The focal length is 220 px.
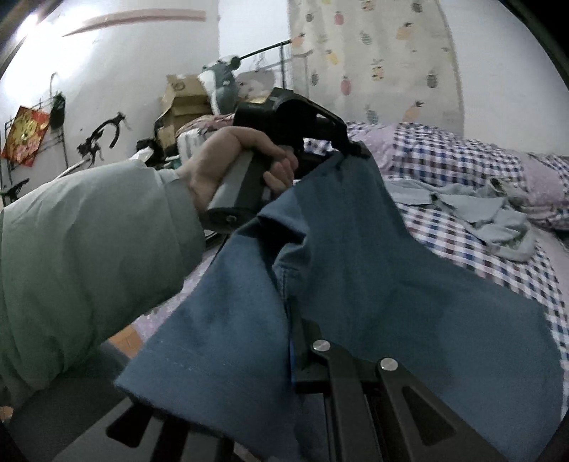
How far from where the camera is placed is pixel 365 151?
0.848 ft

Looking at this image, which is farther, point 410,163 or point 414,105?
point 414,105

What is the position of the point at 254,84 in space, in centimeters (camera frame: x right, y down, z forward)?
(-21.1, -130.7, 139.7)

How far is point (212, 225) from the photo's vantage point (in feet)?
0.56

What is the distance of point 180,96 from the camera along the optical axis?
113.8cm

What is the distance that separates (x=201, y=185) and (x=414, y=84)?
138.2cm

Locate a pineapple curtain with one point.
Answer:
(373,64)

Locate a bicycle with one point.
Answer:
(89,145)

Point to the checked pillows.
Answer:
(462, 156)

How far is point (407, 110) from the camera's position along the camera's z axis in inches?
36.94

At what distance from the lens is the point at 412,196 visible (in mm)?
572

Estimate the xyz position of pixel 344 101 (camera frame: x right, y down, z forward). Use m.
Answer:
(0.416, -0.953, 1.159)

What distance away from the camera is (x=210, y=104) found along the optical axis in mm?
1371

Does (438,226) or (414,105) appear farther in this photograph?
(414,105)

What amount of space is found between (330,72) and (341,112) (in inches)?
12.33

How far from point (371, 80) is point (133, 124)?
5.786 ft

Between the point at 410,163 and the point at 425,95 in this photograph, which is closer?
the point at 410,163

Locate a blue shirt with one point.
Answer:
[373, 284]

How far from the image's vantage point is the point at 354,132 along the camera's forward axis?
3.038 feet

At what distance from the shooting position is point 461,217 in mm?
454

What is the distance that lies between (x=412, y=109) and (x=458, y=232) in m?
0.97
